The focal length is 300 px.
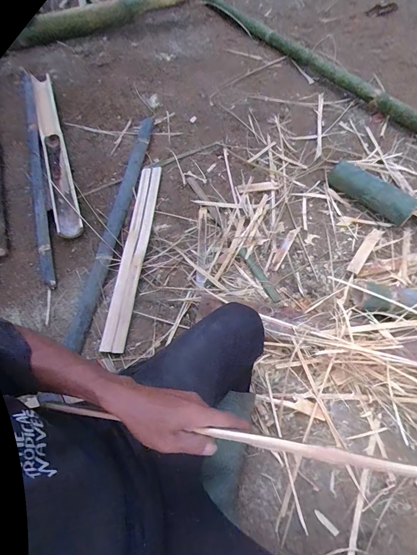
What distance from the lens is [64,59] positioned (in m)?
1.66

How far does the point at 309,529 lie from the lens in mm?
601

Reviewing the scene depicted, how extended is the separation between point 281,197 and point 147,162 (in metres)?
0.48

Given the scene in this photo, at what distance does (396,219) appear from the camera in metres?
0.88

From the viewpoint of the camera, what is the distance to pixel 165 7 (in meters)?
1.38

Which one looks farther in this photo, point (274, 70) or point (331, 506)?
point (274, 70)

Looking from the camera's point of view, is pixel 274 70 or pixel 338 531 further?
pixel 274 70

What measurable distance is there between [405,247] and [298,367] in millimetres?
469

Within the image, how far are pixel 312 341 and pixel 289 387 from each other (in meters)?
0.12

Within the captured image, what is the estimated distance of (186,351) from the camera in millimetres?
573

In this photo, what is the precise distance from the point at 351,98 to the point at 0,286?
1392 millimetres

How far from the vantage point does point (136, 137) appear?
1.10 metres

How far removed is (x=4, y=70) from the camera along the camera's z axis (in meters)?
1.45

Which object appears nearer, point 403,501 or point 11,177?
point 403,501

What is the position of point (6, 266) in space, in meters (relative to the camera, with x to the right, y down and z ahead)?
(-0.618, -0.033, 0.928)

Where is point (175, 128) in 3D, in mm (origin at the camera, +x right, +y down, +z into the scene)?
(-126, -573, 1161)

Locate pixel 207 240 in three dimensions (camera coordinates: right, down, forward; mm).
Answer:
(-3, -111, 899)

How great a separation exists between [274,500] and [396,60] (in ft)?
5.48

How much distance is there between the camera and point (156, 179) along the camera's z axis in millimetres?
998

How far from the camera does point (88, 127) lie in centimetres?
114.2

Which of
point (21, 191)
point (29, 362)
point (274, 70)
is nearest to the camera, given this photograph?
point (29, 362)

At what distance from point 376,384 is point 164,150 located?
0.96 metres

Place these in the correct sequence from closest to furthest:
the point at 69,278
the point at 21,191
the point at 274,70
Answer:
the point at 69,278, the point at 21,191, the point at 274,70
